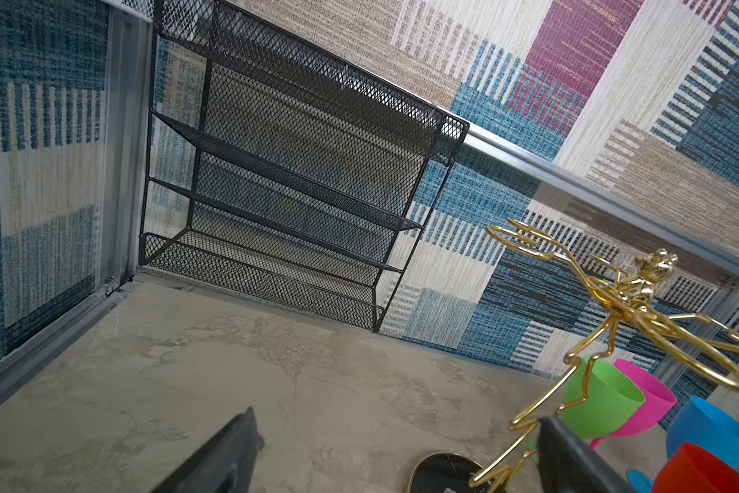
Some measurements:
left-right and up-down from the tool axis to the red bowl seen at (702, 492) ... 0.31 meters right, 0.25 meters down
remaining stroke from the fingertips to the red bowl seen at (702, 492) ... 0.11 meters
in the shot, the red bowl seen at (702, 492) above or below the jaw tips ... below
